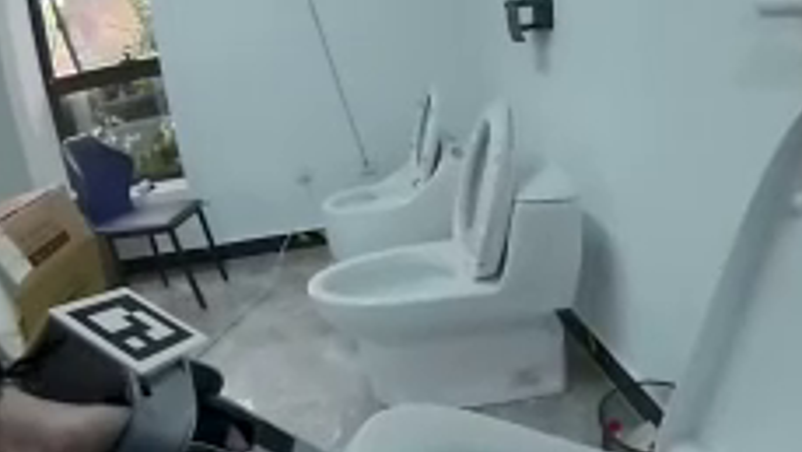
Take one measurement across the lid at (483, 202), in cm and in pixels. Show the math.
Physical size ≈ 45.1 cm
Edge pixels: (474, 278), (496, 104)
Size in the image = √((496 - 474)² + (278 - 104)²) = 175 px
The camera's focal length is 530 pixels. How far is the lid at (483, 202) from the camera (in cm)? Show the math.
Depth = focal length · physical size / size in the image = 530 · 45.1 / 175 = 136.6 cm
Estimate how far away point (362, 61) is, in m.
2.61
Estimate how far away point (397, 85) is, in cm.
267.8
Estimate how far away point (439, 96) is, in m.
2.08
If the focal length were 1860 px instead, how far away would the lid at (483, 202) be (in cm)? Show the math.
Depth = focal length · physical size / size in the image = 1860 · 45.1 / 175 = 479.3 cm
